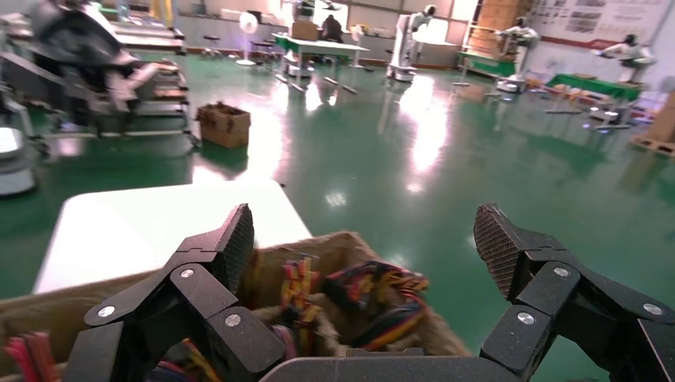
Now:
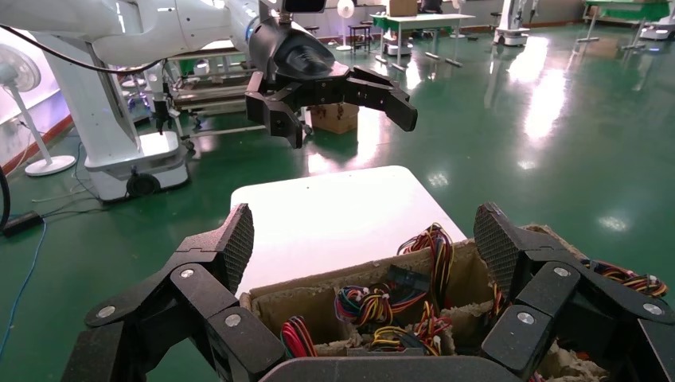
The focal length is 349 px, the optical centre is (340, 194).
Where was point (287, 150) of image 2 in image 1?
[168, 160]
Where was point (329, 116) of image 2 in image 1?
[218, 128]
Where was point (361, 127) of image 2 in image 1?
[251, 142]
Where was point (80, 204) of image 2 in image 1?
out of view
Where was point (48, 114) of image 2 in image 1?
out of view
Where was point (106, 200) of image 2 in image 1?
out of view
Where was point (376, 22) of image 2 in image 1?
[278, 42]
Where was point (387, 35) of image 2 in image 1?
[288, 56]
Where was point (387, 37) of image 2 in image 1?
[288, 58]
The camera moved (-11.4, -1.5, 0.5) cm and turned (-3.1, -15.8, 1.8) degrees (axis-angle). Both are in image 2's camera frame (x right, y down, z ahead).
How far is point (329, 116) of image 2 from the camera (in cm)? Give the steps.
Same point in image 1: (218, 128)
Lens distortion: small
Without the rotation = (218, 128) rotated by (3.1, 15.8, -1.8) degrees = (316, 115)
Shift in x = 316 − 329 = -13 px
Pixels from centre = 316 − 340 = -24 px
Depth = (focal length × move right − pixels from centre × move ahead) / shift = (349 × (-11.4) − (-24) × 0.5) / (-13) = (-3978.6 − (-12)) / (-13) = -3966.6 / (-13) = 305.1 cm
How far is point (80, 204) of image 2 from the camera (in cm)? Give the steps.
Same point in image 1: out of view, so can't triangulate
Estimated depth ≈ 223.7 cm
